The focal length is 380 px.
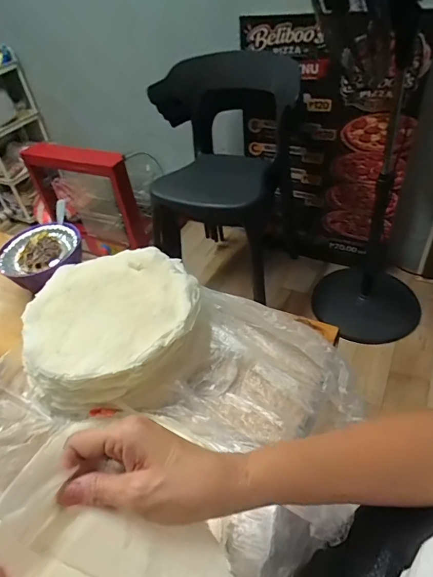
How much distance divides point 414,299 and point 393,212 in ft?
1.130

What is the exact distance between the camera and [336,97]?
130.2 cm

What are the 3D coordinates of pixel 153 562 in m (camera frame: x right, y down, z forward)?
(-0.043, 0.188, 0.261)

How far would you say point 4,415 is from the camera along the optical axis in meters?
0.456

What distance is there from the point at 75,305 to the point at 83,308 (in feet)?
0.050

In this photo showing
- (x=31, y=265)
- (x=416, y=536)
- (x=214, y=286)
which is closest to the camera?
(x=416, y=536)

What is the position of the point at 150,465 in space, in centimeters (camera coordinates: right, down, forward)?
(-4.8, 12.7, 27.3)

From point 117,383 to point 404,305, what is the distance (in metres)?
1.314

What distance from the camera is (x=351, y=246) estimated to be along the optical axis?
1580mm

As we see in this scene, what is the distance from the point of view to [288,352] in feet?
1.647

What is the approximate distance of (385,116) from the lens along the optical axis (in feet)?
4.131

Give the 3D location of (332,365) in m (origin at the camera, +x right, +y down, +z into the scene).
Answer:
(0.146, 0.096, 0.478)

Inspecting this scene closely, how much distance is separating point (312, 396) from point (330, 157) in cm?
117.3

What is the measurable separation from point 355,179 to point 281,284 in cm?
51.2

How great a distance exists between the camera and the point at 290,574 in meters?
0.341

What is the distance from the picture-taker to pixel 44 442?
44.9cm

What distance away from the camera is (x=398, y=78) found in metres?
1.105

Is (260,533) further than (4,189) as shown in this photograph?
No

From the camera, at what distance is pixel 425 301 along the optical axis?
4.760ft

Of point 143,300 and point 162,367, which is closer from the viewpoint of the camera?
point 162,367

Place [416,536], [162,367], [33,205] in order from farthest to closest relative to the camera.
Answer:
[33,205], [162,367], [416,536]

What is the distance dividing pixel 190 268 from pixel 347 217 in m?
0.763

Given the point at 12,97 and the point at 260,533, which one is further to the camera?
the point at 12,97
